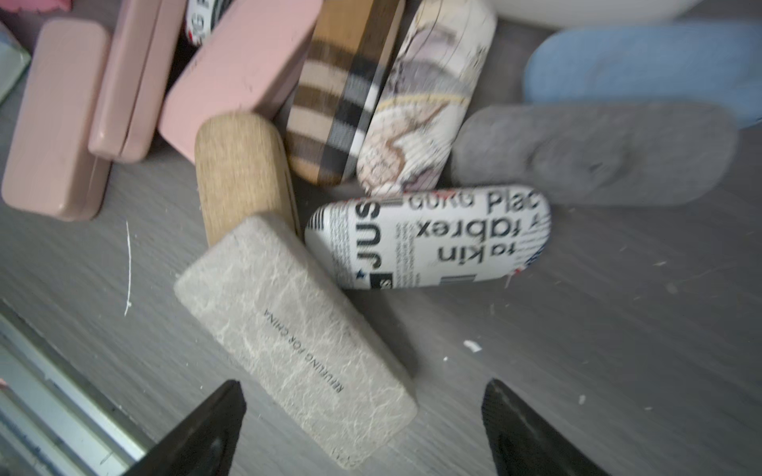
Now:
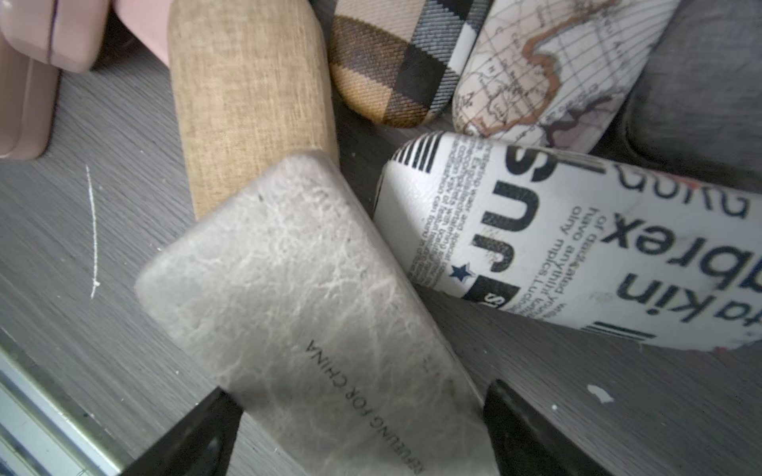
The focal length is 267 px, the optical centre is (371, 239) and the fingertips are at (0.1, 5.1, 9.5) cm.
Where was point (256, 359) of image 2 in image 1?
[237, 322]
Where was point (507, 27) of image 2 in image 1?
[377, 133]
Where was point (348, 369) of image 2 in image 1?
[288, 324]
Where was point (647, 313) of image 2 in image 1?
[459, 264]
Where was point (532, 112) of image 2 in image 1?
[393, 175]
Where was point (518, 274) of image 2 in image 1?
[387, 266]
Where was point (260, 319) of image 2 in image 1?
[238, 299]
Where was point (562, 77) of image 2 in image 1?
[406, 158]
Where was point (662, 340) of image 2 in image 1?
[482, 275]
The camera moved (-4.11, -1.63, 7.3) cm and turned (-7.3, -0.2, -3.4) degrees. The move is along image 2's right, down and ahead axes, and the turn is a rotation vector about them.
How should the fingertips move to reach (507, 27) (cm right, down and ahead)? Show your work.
Match in image 1: (377, 133)
Lens distortion: small
Corrected for the turn = (377, 133) rotated by (7.3, 0.2, 3.4) degrees = (386, 92)
Shift in x = 386 - 507 = -121 px
Pixels from centre = 386 - 371 = 15 px
Depth = (focal length * move right - pixels from centre * move ahead) / shift = (267 * (-4.11) - 15 * 7.3) / (-121) = (-1097.37 - 109.5) / (-121) = -1206.87 / (-121) = 10.0 cm
Right of the camera: about 5.1 cm
Down from the camera: about -7.4 cm
From the fingertips = (right, down, depth) - fingertips = (5.1, -7.4, 10.0) - (0.1, 5.1, 9.5) = (5.0, -12.5, 0.5) cm
If I closed now, would that point be between the fingertips? no
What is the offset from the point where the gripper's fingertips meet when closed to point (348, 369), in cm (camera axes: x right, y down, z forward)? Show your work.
Match in image 1: (288, 324)
Lens distortion: small
Corrected for the turn = (288, 324) rotated by (7.3, 0.2, 3.4) degrees = (288, 283)
Shift in y = 283 - 369 = -86 px
Pixels from centre = 283 - 239 = 44 px
Depth = (focal length * move down - pixels from centre * move ahead) / shift = (267 * (-1.63) - 44 * 7.3) / (-86) = (-435.21 - 321.2) / (-86) = -756.41 / (-86) = 8.8 cm
Right of the camera: about -0.7 cm
Down from the camera: about 4.0 cm
From the fingertips = (right, down, depth) - fingertips = (-0.7, 4.0, 8.8) - (0.1, 5.1, 9.5) = (-0.8, -1.1, -0.7) cm
If I closed now, would that point be between the fingertips? maybe
